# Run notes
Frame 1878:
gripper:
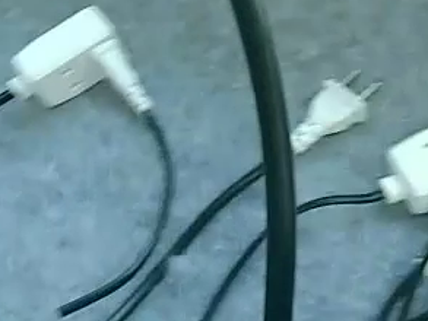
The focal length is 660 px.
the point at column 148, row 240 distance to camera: 30 cm
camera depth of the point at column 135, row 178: 32 cm
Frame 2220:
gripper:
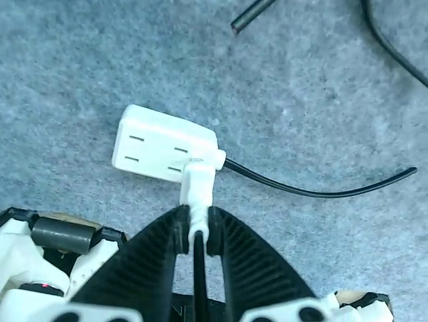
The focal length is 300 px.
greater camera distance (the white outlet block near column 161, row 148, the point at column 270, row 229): the point at column 270, row 229
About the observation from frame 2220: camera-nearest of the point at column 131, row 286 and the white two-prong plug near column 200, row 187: the point at column 131, row 286
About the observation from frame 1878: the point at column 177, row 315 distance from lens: 28 cm
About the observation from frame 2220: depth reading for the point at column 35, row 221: 18 cm
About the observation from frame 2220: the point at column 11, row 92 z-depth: 14 cm
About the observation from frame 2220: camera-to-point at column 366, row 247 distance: 23 cm
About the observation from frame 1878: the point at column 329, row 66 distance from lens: 33 cm
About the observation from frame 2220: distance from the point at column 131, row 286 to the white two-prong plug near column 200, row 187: 6 cm
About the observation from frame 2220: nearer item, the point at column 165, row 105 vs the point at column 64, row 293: the point at column 165, row 105
